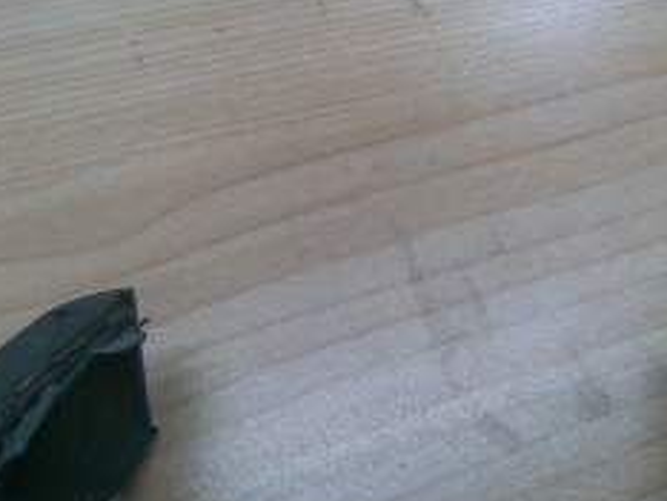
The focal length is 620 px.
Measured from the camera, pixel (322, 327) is 11.2 centimeters away.
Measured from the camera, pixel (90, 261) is 12.0 centimeters away.
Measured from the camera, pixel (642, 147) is 12.7 centimeters away.
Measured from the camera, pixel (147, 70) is 14.3 centimeters away.
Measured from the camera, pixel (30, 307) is 11.6 centimeters away.
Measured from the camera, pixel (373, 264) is 11.7 centimeters away.
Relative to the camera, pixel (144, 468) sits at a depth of 10.1 centimeters.
